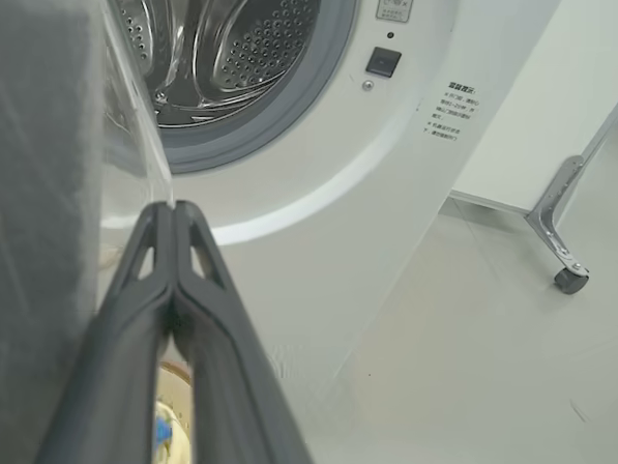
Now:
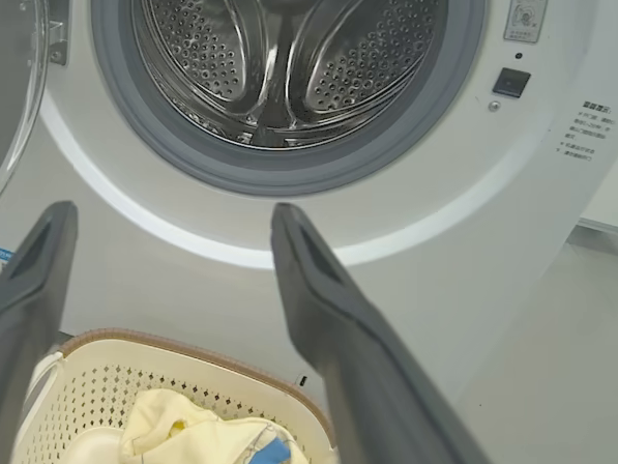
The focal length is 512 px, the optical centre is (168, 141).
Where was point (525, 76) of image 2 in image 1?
[396, 55]
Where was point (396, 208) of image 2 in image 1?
[278, 186]
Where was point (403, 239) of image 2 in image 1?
[284, 217]
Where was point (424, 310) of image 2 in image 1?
[306, 286]
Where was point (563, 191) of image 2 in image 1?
[431, 169]
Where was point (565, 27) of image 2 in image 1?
[434, 7]
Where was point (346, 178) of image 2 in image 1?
[229, 156]
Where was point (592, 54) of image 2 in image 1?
[458, 34]
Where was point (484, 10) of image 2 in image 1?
out of view
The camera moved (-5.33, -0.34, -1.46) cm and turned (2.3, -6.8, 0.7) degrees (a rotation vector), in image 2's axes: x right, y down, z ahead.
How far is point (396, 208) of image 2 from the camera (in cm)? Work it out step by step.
In image 1: (278, 186)
Lens distortion: small
With the camera's turn undone = (278, 186) rotated by (-2.3, 6.8, -0.7) degrees = (345, 207)
Disparity in x = 345 − 396 = -51 px
Pixels from centre = 345 − 168 = 177 px
Depth = (focal length × move right − pixels from centre × move ahead) / disparity = (512 × (-5.33) − 177 × (-1.46)) / (-51) = (-2728.96 − (-258.42)) / (-51) = -2470.54 / (-51) = 48.4 cm
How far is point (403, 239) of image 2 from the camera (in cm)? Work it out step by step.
In image 1: (284, 217)
Lens distortion: small
With the camera's turn undone = (284, 217) rotated by (-2.3, 6.8, -0.7) degrees = (352, 239)
Disparity in x = 352 − 403 = -51 px
Pixels from centre = 352 − 168 = 184 px
Depth = (focal length × move right − pixels from centre × move ahead) / disparity = (512 × (-5.33) − 184 × (-1.46)) / (-51) = (-2728.96 − (-268.64)) / (-51) = -2460.32 / (-51) = 48.2 cm
